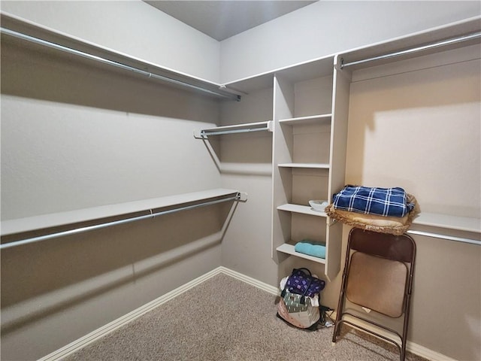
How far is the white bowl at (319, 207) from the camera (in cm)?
174.0
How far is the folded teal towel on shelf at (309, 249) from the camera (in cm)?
181.0
